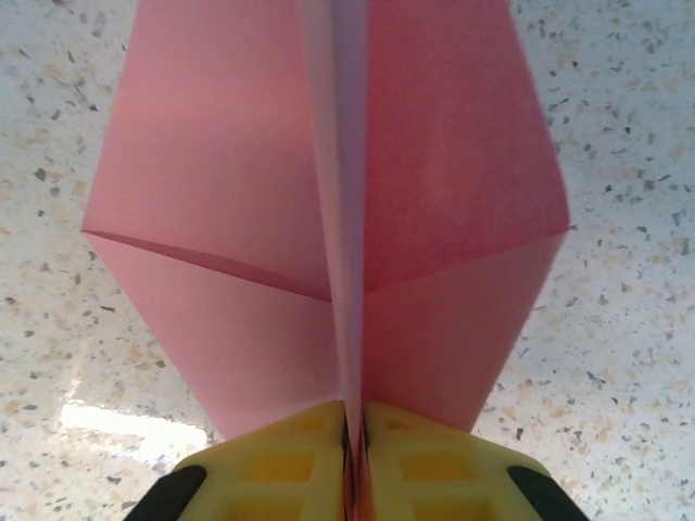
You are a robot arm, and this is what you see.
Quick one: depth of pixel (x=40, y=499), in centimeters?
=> 10.4
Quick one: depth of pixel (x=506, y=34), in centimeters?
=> 10.1
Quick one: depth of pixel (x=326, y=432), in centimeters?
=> 7.4
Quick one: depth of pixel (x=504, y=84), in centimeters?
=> 9.9
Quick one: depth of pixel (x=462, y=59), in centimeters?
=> 9.6
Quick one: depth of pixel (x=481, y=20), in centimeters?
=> 9.8
